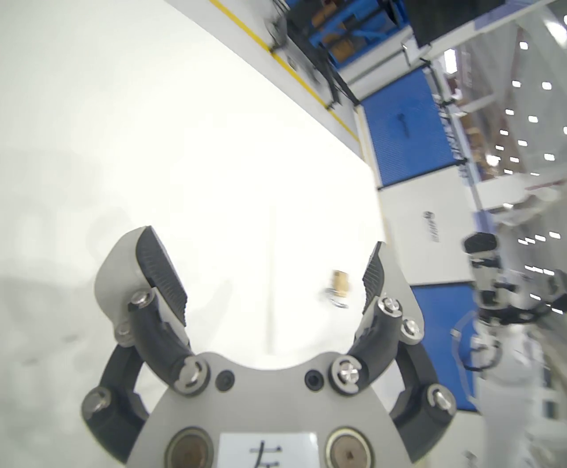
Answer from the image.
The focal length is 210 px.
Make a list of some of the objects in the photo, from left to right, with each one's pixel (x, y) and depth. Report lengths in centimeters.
brown cardboard box: [327, 10]; 179.2 cm
brass padlock: [340, 286]; 39.9 cm
brown cardboard box: [343, 50]; 232.9 cm
blue shelf rack: [364, 25]; 187.3 cm
brown cardboard box: [476, 140]; 322.9 cm

